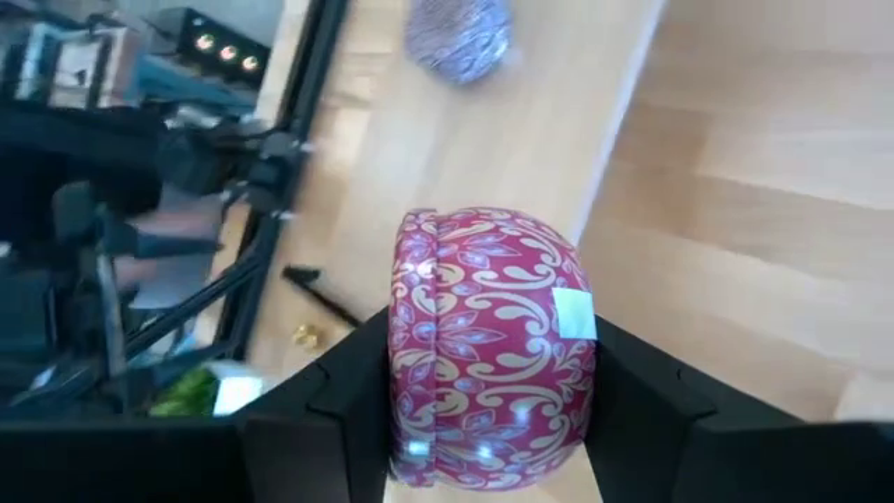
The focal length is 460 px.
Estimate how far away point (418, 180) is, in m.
0.314
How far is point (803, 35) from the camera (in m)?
0.304
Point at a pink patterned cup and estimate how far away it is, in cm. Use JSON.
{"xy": [492, 337], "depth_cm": 7.6}
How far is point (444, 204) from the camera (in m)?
0.296
